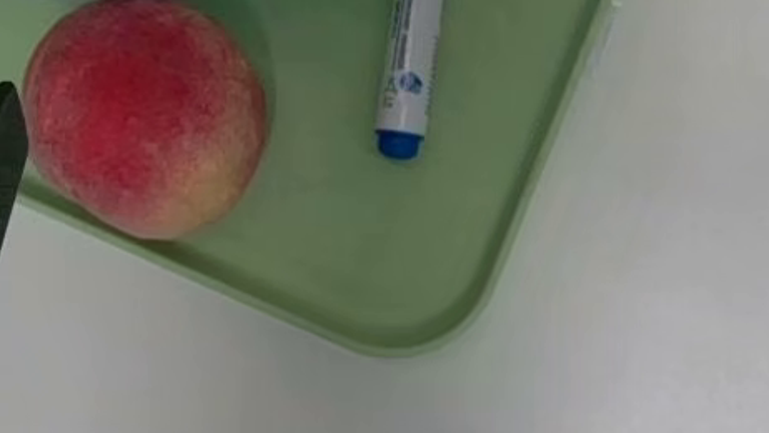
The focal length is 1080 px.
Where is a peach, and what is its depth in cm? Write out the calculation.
Position in the image: (142, 87)
Opposite edges: (37, 47), (252, 177)
Size in the image = √((252 − 37)² + (177 − 47)²) = 251 px
Physical size ≈ 7.3 cm
Depth = focal length × physical size / size in the image = 1080 × 7.3 / 251 = 31.4 cm
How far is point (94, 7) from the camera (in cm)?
31.9
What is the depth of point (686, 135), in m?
0.34
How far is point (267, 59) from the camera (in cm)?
36.6
